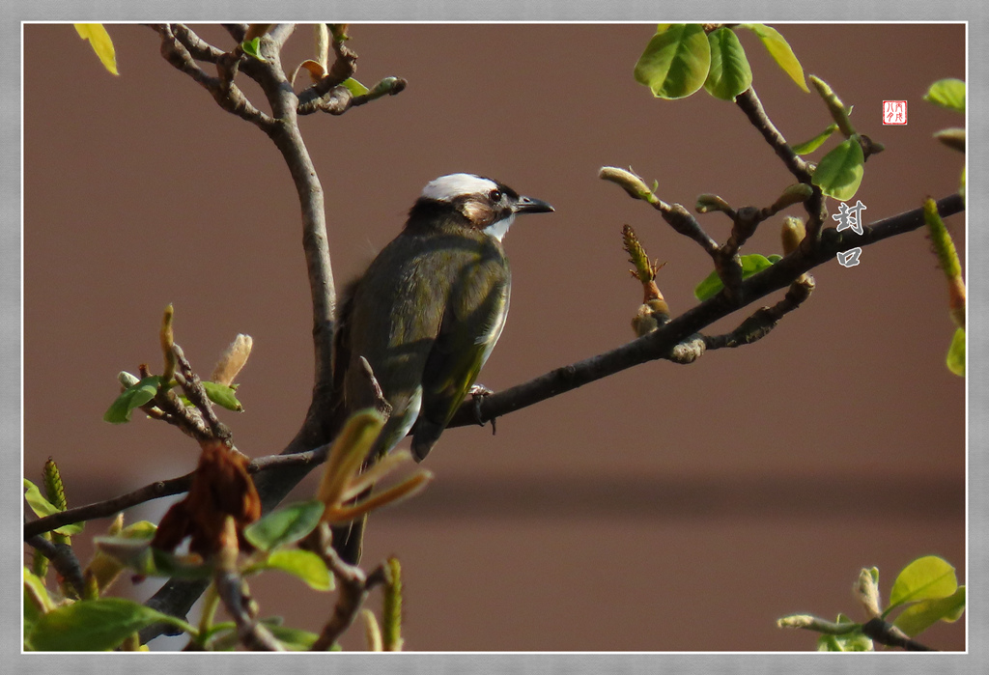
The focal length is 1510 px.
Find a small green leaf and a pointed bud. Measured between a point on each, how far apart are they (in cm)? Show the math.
Small green leaf: at (95, 624), depth ~ 47.6 cm
Pointed bud: at (167, 345), depth ~ 56.1 cm
Gap across the image ~ 8.8 cm
Depth gap = 56.1 - 47.6 = 8.5 cm
Total distance = sqrt(gap across the image**2 + depth gap**2) = sqrt(8.8**2 + 8.5**2) = 12.2 cm
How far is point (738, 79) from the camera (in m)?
0.570
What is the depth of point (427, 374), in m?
0.820
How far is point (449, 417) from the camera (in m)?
0.802
